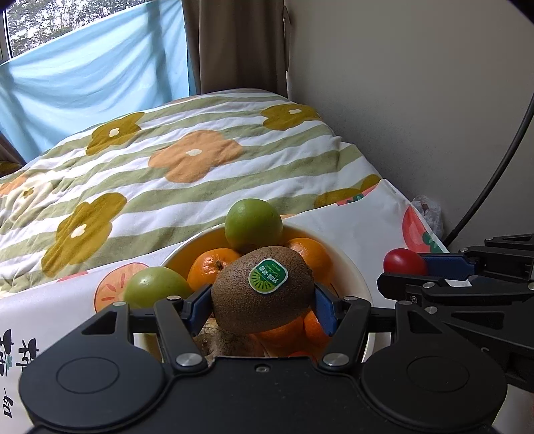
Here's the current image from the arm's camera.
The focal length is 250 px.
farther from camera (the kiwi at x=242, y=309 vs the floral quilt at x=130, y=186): floral quilt
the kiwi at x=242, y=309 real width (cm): 5.7
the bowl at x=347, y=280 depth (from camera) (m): 0.218
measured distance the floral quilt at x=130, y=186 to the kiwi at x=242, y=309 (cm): 64.2
